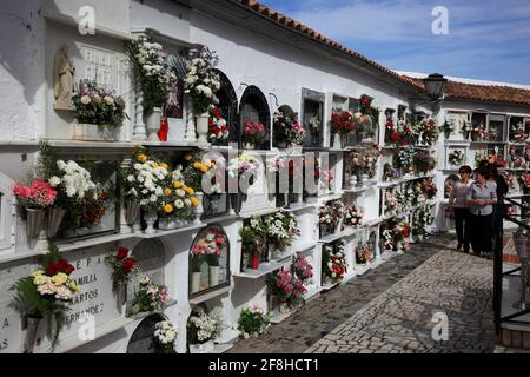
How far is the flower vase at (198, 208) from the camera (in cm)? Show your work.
Edge pixels: (199, 192), (197, 225)
True size ≈ 35.7 cm
Size in pixels = √((199 - 197)² + (225 - 192)²) = 33 px
Focal length ≈ 530 px
Depth = focal length · true size / size in pixels = 530 · 35.7 / 33 = 573.4 cm
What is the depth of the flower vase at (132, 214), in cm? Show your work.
Edge pixels: (133, 200), (131, 226)
True size ≈ 24.6 cm
Size in pixels = √((133 - 131)² + (226 - 200)²) = 26 px
Depth = focal length · true size / size in pixels = 530 · 24.6 / 26 = 501.5 cm
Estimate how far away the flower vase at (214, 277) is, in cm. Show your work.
Edge pixels: (214, 266), (214, 286)
True size ≈ 24.6 cm
Size in pixels = 286 - 266 = 20 px
Depth = focal length · true size / size in pixels = 530 · 24.6 / 20 = 651.9 cm
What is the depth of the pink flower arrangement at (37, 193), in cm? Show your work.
Edge pixels: (13, 193), (57, 193)
True size ≈ 31.7 cm
Size in pixels = 57 - 13 = 44 px
Depth = focal length · true size / size in pixels = 530 · 31.7 / 44 = 381.8 cm
